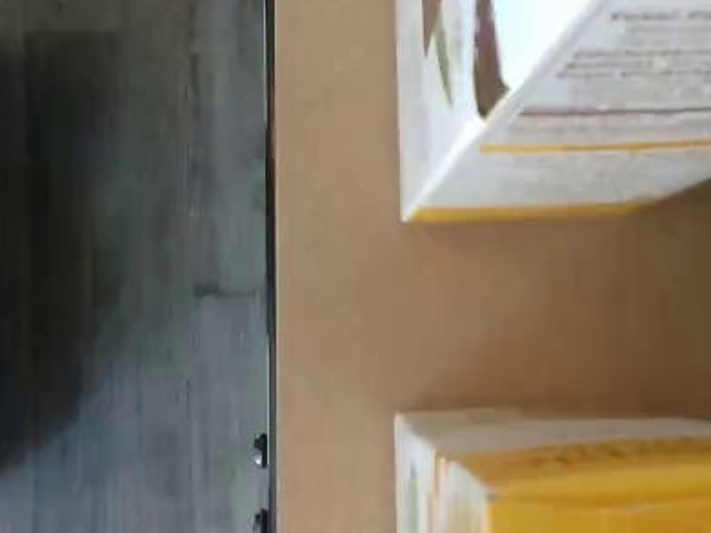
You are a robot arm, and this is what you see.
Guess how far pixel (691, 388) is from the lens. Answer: 255 mm
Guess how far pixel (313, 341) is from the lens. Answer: 252 mm
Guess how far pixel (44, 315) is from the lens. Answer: 973 mm
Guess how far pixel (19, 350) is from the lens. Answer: 969 mm
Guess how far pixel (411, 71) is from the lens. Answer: 217 mm
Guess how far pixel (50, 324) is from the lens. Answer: 972 mm
